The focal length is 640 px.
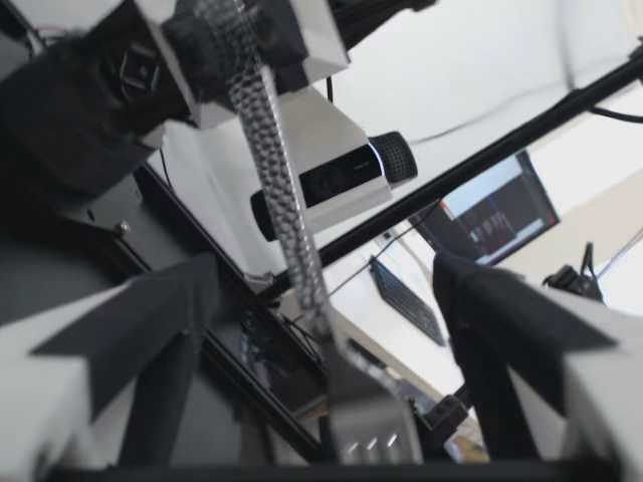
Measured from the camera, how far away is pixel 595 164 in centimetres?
217.0

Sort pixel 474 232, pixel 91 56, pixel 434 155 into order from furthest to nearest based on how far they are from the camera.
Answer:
pixel 474 232 > pixel 434 155 > pixel 91 56

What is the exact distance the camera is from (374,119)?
823mm

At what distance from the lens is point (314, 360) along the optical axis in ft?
2.862

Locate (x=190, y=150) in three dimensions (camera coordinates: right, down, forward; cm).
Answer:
(-21.3, -12.4, 90.6)

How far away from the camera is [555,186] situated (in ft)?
7.203

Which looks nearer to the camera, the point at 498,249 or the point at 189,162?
the point at 189,162

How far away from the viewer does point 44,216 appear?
522 millimetres

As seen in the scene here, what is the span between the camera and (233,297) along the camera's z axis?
79.3 centimetres

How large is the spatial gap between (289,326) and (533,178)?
140.6cm

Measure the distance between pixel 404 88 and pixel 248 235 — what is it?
29.0cm

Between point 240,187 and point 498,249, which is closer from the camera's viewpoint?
point 240,187

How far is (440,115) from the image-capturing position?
0.828m

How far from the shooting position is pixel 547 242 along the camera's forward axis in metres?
2.285

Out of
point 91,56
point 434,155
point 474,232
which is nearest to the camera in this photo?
point 91,56

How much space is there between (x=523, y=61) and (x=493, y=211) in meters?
1.321

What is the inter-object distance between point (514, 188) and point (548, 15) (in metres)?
1.317

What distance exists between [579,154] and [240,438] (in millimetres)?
1838

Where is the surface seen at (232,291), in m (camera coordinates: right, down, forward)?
(-0.136, 0.068, 0.800)

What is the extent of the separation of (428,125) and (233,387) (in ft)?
1.347

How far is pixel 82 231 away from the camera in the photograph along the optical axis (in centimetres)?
55.7

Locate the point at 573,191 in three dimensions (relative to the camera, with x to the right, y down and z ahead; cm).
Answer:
(79.6, -16.0, 220.5)

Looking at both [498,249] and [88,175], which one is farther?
[498,249]
